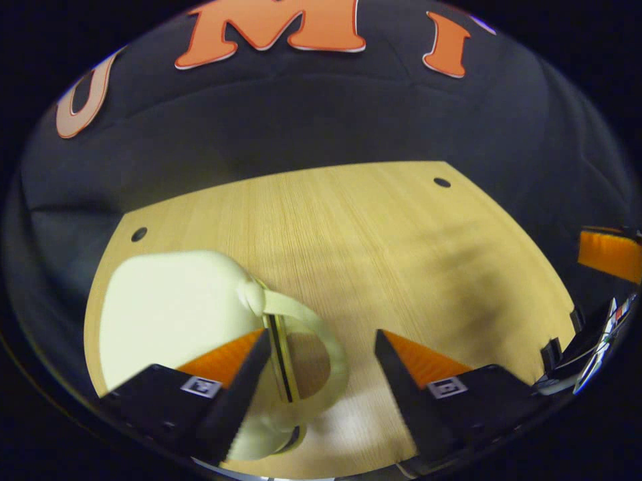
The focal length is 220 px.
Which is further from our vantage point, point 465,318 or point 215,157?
point 215,157

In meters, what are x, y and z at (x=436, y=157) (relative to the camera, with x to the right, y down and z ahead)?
(0.362, -0.299, 0.556)

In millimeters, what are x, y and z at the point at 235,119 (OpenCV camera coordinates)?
(-178, -285, 352)

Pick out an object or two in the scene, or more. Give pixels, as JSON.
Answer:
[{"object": "case", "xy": [177, 314]}]

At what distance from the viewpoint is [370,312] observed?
271 millimetres

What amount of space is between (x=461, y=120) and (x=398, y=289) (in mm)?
616

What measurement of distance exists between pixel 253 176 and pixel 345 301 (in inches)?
15.84

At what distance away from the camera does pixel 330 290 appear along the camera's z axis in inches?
11.87

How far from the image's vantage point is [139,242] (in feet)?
1.30

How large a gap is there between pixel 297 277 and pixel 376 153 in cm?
42.7

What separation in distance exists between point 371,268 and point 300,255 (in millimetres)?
118

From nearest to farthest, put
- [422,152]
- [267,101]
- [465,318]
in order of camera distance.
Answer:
[465,318] < [267,101] < [422,152]

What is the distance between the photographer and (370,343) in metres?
0.24

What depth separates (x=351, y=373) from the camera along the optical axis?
0.693 ft

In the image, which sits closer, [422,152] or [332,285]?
[332,285]

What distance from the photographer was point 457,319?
246 millimetres

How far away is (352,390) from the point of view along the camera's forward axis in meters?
0.19

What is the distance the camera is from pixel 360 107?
1.302ft
